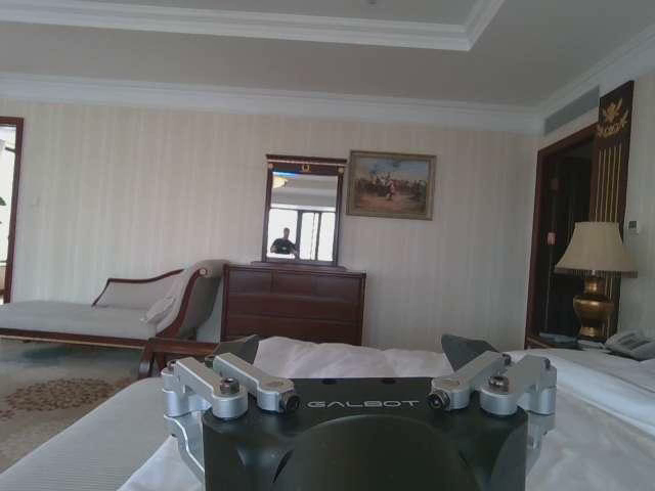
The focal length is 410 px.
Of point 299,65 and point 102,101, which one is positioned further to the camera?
point 102,101

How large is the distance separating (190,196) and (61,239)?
1260mm

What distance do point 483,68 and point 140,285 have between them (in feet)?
11.11

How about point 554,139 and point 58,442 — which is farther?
point 554,139

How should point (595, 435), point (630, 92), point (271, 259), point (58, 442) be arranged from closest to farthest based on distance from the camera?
point (595, 435)
point (58, 442)
point (630, 92)
point (271, 259)

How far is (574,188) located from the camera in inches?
132.05

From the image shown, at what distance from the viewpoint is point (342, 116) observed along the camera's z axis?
3740 millimetres

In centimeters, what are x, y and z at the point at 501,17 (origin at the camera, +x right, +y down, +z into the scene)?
(103.6, -140.2, 240.4)

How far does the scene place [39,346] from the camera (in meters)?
3.46

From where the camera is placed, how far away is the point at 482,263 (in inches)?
147.29

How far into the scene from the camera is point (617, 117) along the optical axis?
8.691 ft

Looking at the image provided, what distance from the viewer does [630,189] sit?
2511 mm

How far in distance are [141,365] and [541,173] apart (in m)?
3.48

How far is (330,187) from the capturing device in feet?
12.15

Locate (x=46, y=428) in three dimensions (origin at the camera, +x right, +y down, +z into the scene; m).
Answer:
(-1.483, 0.929, 2.099)

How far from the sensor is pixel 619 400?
3.859 ft

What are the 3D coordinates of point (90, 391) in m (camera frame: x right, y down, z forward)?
(-1.555, 0.914, 2.605)

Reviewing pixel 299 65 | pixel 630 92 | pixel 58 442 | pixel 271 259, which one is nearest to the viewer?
pixel 58 442

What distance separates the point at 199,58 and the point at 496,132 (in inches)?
105.74

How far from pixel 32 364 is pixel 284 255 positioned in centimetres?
211.6

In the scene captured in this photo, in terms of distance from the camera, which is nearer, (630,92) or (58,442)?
(58,442)

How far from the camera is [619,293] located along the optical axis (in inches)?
100.39

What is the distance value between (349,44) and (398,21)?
35.6 cm
